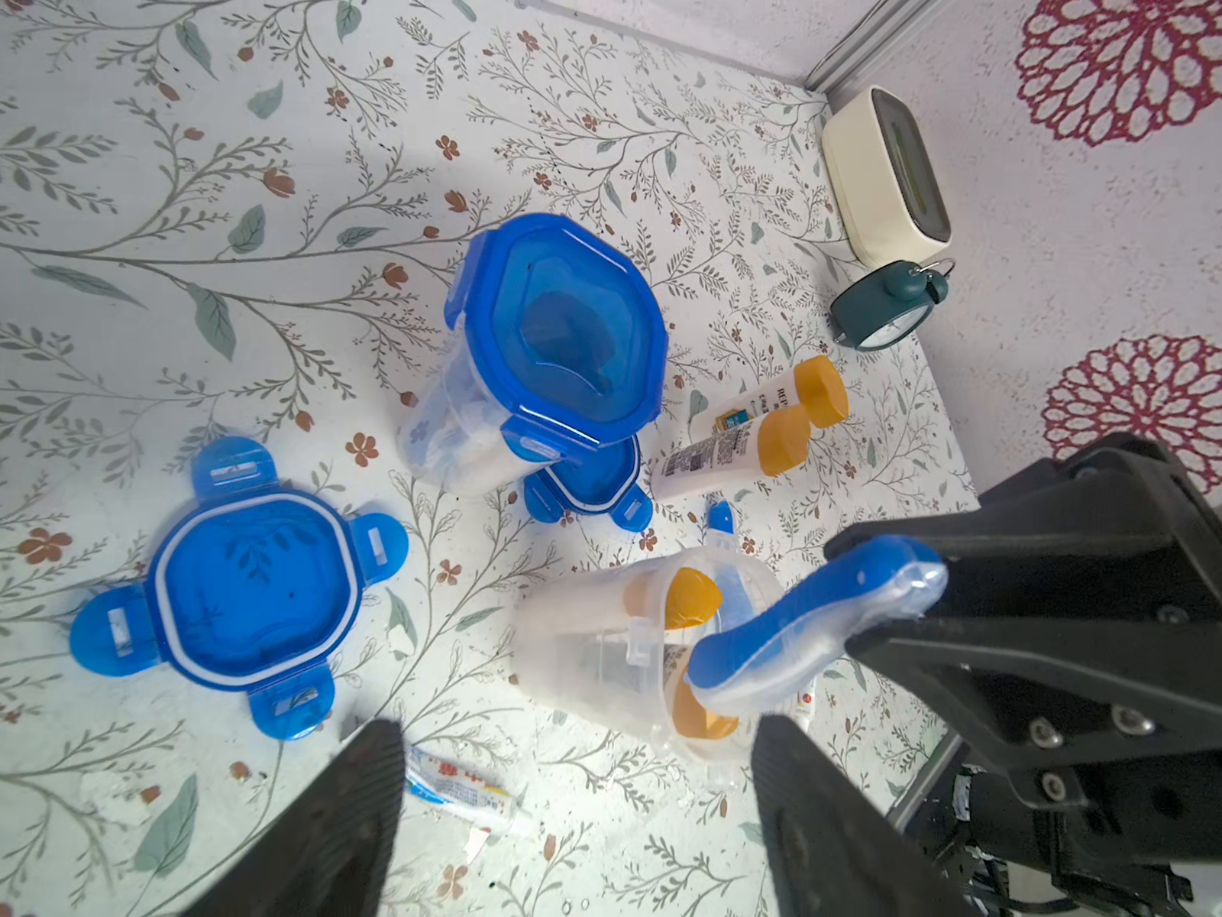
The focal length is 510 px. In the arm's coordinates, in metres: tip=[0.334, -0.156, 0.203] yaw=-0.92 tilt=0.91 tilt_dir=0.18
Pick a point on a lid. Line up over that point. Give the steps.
Lid: pixel (250, 584)
Spot straight below the gripper: (393, 674)
Error right in the image ≈ -0.066 m
Error up in the image ≈ 0.039 m
Image right, in the arm's axes = (cos(yaw), sin(yaw)) = (cos(-0.92), sin(-0.92)) = (0.606, -0.796)
Image up, in the arm's axes = (-sin(yaw), cos(yaw)) = (0.796, 0.606)
Move = error right · image right + error up · image up = -0.066 · (0.606, -0.796) + 0.039 · (0.796, 0.606) = (-0.009, 0.076) m
Target = tip + move = (0.334, -0.156) + (-0.009, 0.076) = (0.325, -0.080) m
Length of the move = √((-0.009)² + 0.076²) = 0.077 m
Lined up already (within 0.02 m)? 0.077 ≥ 0.02, so no
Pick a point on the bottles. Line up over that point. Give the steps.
Bottles: pixel (721, 452)
Spot straight below the gripper: (393, 674)
Error right in the image ≈ 0.174 m
Error up in the image ≈ 0.119 m
Image right, in the arm's axes = (cos(yaw), sin(yaw)) = (cos(-0.92), sin(-0.92)) = (0.606, -0.796)
Image up, in the arm's axes = (-sin(yaw), cos(yaw)) = (0.796, 0.606)
Move = error right · image right + error up · image up = 0.174 · (0.606, -0.796) + 0.119 · (0.796, 0.606) = (0.200, -0.066) m
Target = tip + move = (0.334, -0.156) + (0.200, -0.066) = (0.534, -0.222) m
Length of the move = √(0.200² + (-0.066)²) = 0.211 m
Lined up already (within 0.02 m)? 0.211 ≥ 0.02, so no
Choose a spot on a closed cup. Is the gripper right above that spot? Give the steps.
Closed cup: pixel (451, 428)
Spot straight below the gripper: (393, 674)
Error right in the image ≈ 0.000 m
Error up in the image ≈ 0.098 m
Image right, in the arm's axes = (cos(yaw), sin(yaw)) = (cos(-0.92), sin(-0.92)) = (0.606, -0.796)
Image up, in the arm's axes = (-sin(yaw), cos(yaw)) = (0.796, 0.606)
Move = error right · image right + error up · image up = 0.000 · (0.606, -0.796) + 0.098 · (0.796, 0.606) = (0.078, 0.059) m
Target = tip + move = (0.334, -0.156) + (0.078, 0.059) = (0.412, -0.097) m
Length of the move = √(0.078² + 0.059²) = 0.098 m
Lined up (within 0.02 m)? 0.098 ≥ 0.02, so no
